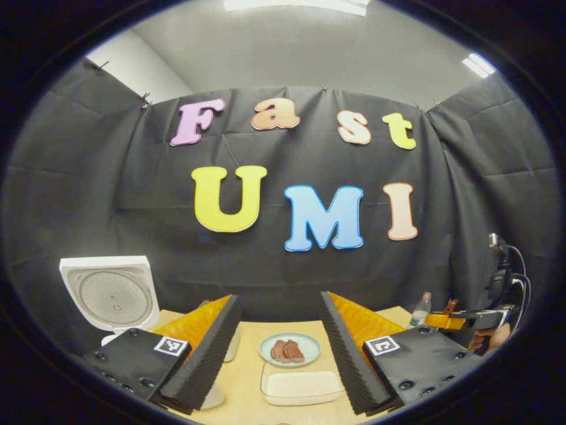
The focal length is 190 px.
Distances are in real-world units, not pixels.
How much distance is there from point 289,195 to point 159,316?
741 mm

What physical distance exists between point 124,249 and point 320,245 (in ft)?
3.40

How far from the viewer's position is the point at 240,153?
87.3 centimetres

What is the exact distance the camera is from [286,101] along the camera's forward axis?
0.90 metres

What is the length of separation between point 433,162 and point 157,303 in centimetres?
144.9

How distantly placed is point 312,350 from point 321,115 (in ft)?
3.94

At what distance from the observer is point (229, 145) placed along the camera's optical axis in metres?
0.88

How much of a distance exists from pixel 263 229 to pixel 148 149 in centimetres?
85.5

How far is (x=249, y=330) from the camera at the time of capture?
26.09 inches

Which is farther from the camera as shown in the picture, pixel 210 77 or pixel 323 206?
pixel 210 77

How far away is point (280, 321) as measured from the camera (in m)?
0.81

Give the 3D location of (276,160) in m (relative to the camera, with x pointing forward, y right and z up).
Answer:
(0.869, -0.029, 0.283)

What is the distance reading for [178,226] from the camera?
810mm

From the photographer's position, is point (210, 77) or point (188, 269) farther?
point (210, 77)

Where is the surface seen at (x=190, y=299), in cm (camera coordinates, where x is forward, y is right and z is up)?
(78.0, -46.9, -50.1)

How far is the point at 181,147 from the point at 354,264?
1.12 meters

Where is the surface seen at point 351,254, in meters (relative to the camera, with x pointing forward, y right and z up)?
(0.818, 0.321, -0.218)

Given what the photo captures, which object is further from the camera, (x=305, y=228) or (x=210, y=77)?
(x=210, y=77)

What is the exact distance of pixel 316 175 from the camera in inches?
33.69

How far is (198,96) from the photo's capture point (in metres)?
0.91

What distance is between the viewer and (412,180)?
2.741 feet
